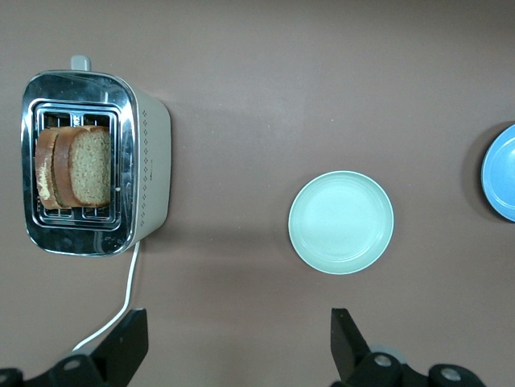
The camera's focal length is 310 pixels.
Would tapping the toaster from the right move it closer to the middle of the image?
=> No
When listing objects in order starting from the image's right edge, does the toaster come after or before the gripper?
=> After
